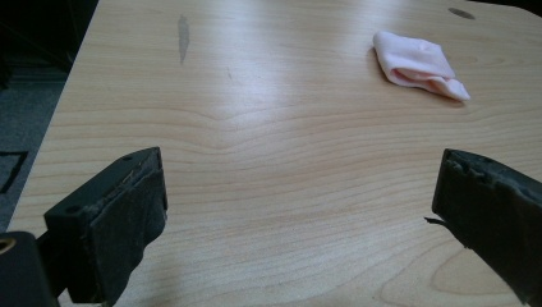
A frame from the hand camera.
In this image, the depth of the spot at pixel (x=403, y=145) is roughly 19.3 centimeters.
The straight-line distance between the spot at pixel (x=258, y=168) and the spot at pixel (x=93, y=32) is 18.1 centimeters.
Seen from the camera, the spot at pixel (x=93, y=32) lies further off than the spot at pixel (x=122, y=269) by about 15.1 centimeters.
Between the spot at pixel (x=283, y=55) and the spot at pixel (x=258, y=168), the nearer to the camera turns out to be the spot at pixel (x=258, y=168).
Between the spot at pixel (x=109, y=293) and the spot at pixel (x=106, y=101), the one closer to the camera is the spot at pixel (x=109, y=293).
